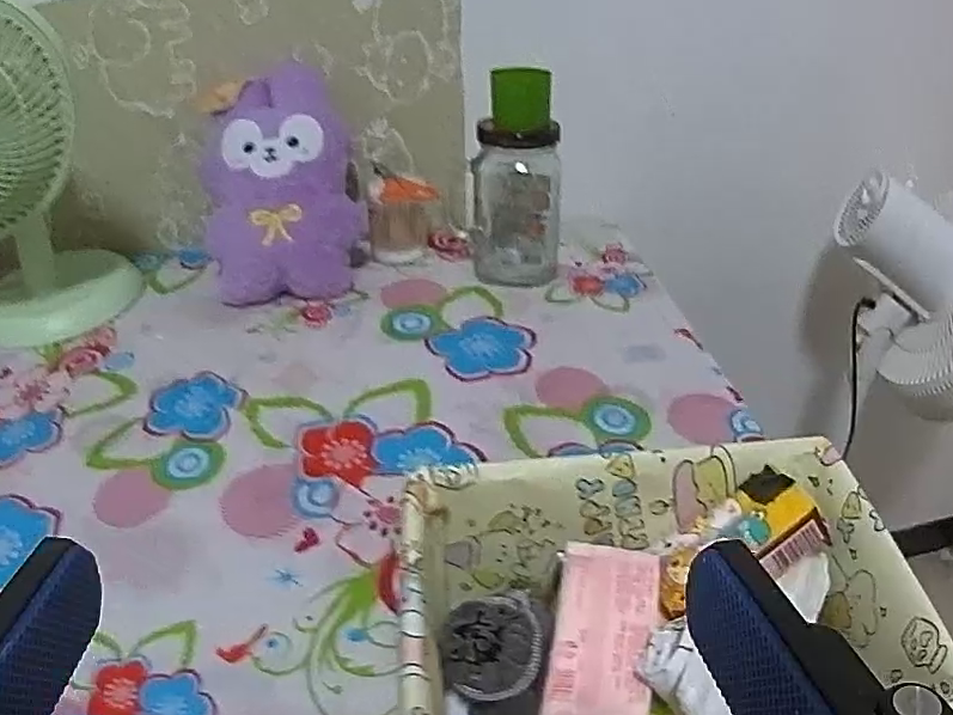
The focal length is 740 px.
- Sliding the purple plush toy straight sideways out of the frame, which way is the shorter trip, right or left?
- Left
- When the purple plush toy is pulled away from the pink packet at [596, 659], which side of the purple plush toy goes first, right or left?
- Left
